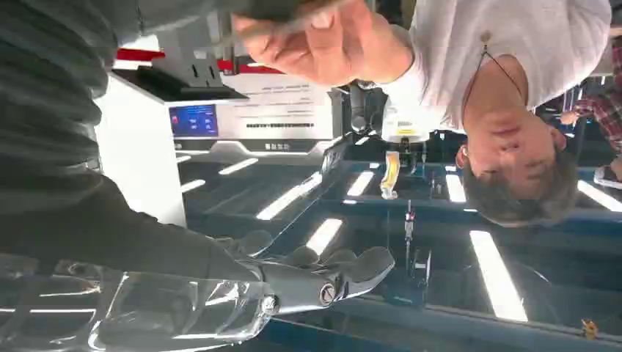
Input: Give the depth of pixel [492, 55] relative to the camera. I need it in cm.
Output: 58.8 centimetres.
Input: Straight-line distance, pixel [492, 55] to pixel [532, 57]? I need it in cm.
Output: 7.2 centimetres.
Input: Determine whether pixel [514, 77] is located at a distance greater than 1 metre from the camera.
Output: No.
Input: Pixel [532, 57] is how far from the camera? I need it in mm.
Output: 582 millimetres.
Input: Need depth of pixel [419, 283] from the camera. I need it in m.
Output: 2.058 metres.
